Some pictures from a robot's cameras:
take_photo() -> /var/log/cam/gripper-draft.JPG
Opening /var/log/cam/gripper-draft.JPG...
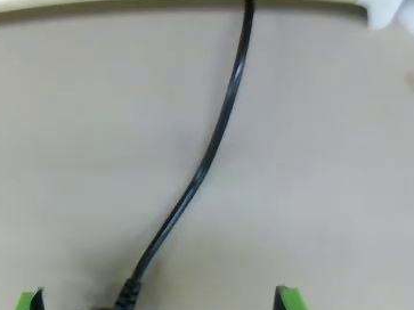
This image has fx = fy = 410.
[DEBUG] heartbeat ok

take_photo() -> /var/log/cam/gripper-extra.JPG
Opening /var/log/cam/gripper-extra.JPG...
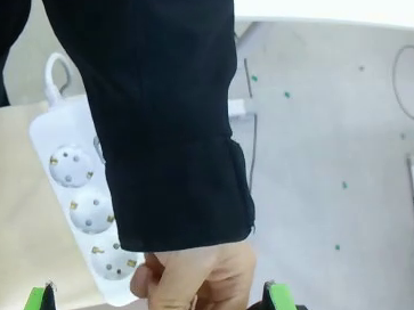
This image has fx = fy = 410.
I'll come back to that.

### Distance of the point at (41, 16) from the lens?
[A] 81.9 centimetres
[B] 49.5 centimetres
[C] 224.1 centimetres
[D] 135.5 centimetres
D

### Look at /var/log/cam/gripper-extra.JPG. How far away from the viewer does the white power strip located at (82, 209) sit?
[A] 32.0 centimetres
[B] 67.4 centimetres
A

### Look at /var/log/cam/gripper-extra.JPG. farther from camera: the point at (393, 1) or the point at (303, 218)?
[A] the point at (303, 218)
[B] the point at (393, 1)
A

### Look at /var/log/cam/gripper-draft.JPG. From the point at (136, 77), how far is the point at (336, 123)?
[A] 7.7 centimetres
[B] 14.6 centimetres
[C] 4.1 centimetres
B

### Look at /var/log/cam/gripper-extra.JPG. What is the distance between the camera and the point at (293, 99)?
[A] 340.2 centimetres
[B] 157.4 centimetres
B

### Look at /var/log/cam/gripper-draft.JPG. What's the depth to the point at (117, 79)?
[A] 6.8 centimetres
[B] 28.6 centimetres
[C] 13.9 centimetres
B

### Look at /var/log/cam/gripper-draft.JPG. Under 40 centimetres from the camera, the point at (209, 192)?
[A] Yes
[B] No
A

